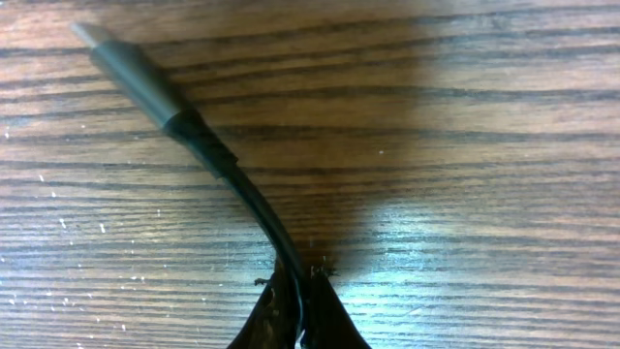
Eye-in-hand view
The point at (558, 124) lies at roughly 7 cm from the camera.
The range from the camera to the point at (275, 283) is 8 cm.
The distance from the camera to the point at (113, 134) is 8 cm.
